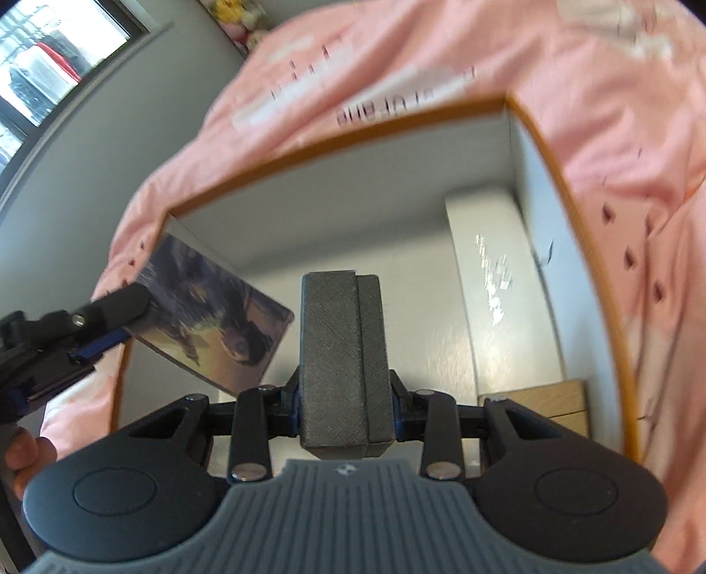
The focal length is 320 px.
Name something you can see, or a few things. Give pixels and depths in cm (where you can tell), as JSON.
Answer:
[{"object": "window", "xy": [48, 53]}, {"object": "tan cardboard box", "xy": [538, 402], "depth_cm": 13.9}, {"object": "white flat box", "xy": [493, 282], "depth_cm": 20.5}, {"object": "dark grey textured case", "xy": [342, 358], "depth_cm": 11.2}]

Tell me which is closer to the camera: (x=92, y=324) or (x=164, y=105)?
(x=92, y=324)

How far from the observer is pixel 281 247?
315 mm

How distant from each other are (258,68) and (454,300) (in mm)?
726

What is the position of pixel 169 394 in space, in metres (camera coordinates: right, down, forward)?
(-0.145, 0.079, 0.236)

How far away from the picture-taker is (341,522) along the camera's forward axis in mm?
42

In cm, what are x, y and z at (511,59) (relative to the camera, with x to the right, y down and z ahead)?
(16.9, -24.4, 24.2)

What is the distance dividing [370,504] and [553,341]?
18.0cm

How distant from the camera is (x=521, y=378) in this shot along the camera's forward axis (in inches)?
6.88

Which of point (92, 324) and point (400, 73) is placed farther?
point (400, 73)

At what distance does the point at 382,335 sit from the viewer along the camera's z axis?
11.7cm

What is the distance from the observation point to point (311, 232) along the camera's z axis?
29.4 cm

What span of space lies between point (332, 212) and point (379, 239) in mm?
49

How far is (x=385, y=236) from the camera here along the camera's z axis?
0.29 metres

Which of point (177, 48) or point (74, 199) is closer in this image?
point (74, 199)

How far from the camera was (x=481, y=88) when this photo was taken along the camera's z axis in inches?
10.31

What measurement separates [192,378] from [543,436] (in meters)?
0.27

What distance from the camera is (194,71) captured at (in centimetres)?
128.7
